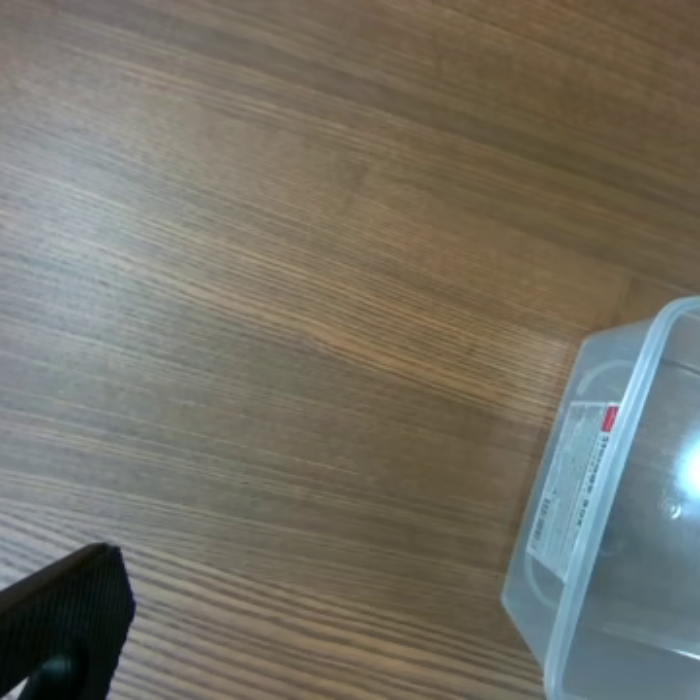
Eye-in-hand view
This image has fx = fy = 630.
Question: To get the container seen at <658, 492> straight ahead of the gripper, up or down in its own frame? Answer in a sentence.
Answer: Move the gripper down.

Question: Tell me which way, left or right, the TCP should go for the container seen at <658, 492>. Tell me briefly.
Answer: Right for the container seen at <658, 492>.

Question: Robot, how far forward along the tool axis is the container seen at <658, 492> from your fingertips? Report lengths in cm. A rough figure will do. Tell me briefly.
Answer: Approximately 22 centimeters.

